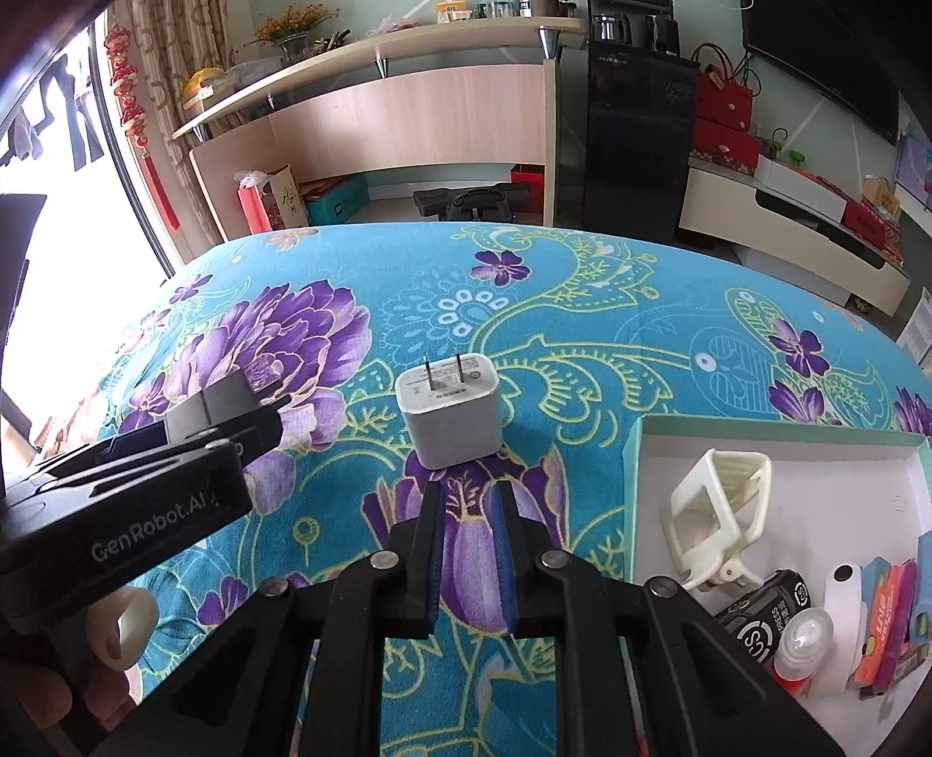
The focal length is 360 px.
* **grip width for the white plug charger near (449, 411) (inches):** 1.5
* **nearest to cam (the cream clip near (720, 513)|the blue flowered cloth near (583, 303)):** cream clip
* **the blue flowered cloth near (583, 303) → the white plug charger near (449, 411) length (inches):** 5.3
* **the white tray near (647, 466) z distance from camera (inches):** 5.8
